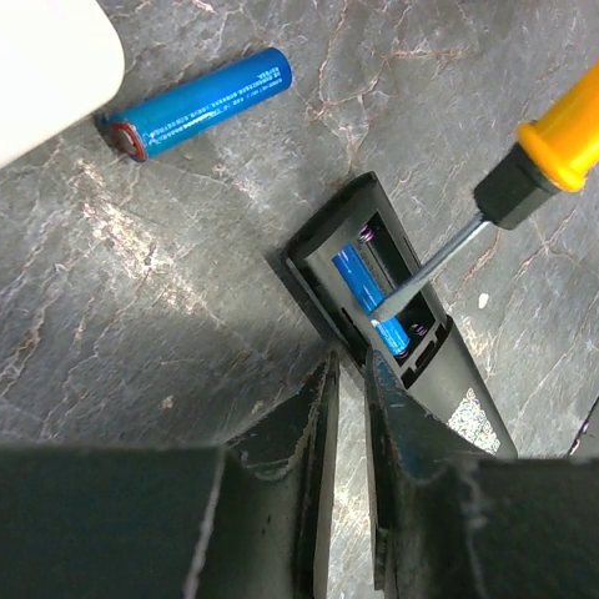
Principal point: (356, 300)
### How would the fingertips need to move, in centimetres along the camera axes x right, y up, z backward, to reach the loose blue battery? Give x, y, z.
(-3.1, 6.2, 4.6)

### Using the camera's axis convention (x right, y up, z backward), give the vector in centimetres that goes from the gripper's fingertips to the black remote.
(3.6, -1.2, -2.6)

